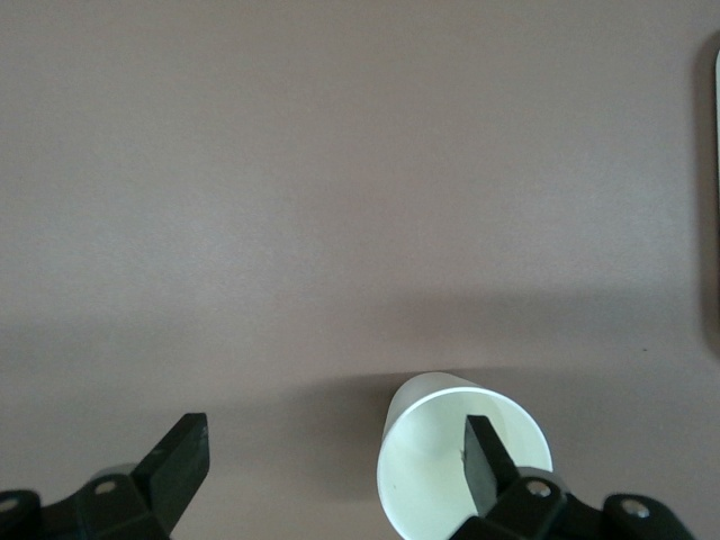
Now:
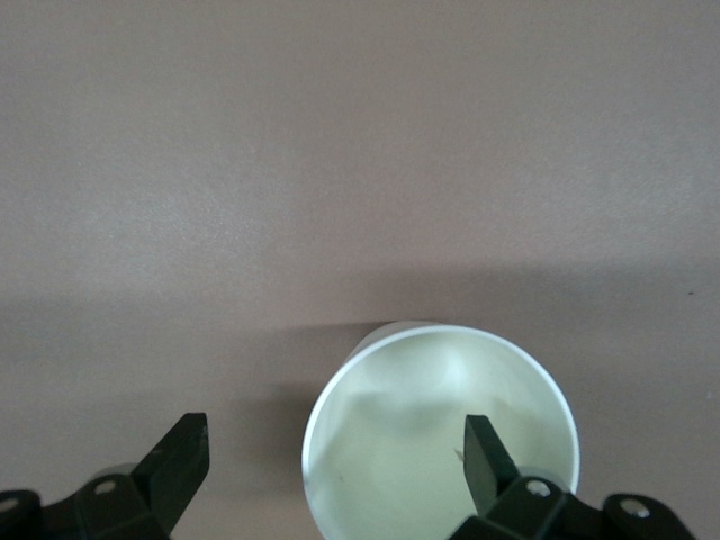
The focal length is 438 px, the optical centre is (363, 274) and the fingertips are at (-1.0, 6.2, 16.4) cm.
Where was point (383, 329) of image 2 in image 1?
[411, 382]
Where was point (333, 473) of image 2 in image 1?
[389, 485]
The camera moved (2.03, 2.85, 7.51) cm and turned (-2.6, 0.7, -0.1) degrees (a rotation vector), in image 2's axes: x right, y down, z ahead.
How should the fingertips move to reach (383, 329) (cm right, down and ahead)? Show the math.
In image 1: (411, 382)
Lens distortion: small
With the camera's turn undone = (411, 382) rotated by (2.6, -0.7, 0.1) degrees = (405, 361)
Shift in y = 361 - 329 = 32 px
Pixels from centre = 361 - 274 = 87 px
Depth = (focal length × move down - pixels from centre × move ahead) / shift = (438 × 2.85 - 87 × 7.51) / 32 = (1248.3 - 653.37) / 32 = 594.93 / 32 = 18.6 cm
Right of the camera = (x - centre x) × depth / focal length = (383 - 363) × 18.6 / 438 = 0.8 cm
Down from the camera = (y - centre y) × depth / focal length = (329 - 274) × 18.6 / 438 = 2.3 cm
From the fingertips = (right, down, depth) - fingertips = (0.8, 2.3, 18.6) - (-1.0, 6.2, 16.4) = (1.8, -3.9, 2.2) cm
If I closed now, would that point be between the fingertips? no
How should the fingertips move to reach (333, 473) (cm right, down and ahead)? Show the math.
In image 1: (389, 485)
Lens distortion: small
With the camera's turn undone = (389, 485) rotated by (2.6, -0.7, 0.1) degrees = (383, 461)
Shift in x = 383 - 333 = 50 px
Pixels from centre = 383 - 363 = 20 px
Depth = (focal length × move right - pixels from centre × move ahead) / shift = (438 × 2.03 - 20 × 7.51) / 50 = (889.14 - 150.2) / 50 = 738.94 / 50 = 14.8 cm
Right of the camera = (x - centre x) × depth / focal length = (333 - 363) × 14.8 / 438 = -1.0 cm
Down from the camera = (y - centre y) × depth / focal length = (473 - 274) × 14.8 / 438 = 6.7 cm
From the fingertips = (right, down, depth) - fingertips = (-1.0, 6.7, 14.8) - (-1.0, 6.2, 16.4) = (0.0, 0.5, -1.6) cm
If I closed now, would that point be between the fingertips? yes
